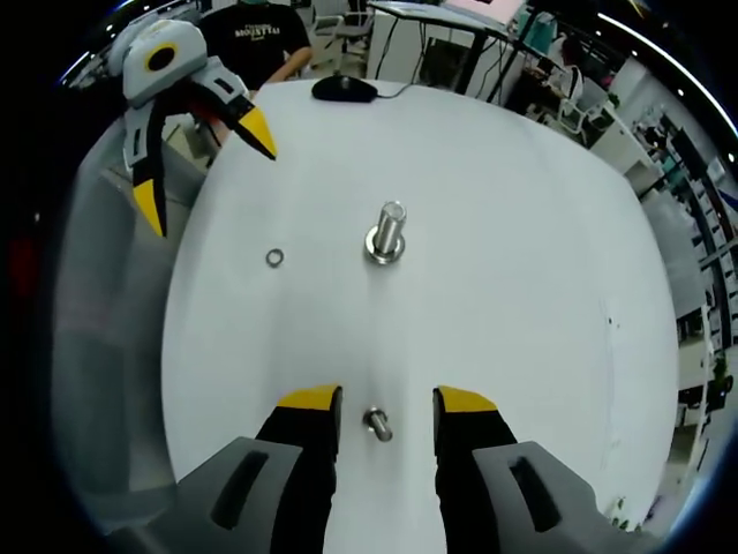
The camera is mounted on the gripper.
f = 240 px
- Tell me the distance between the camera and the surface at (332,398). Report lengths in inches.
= 3.7
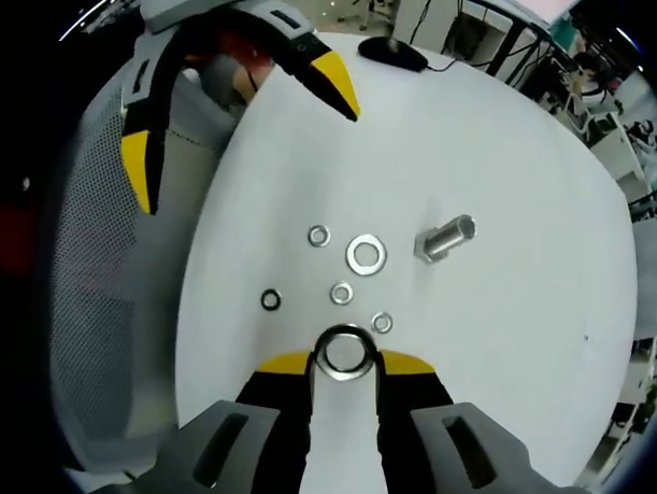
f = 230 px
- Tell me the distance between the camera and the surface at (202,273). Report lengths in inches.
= 7.7
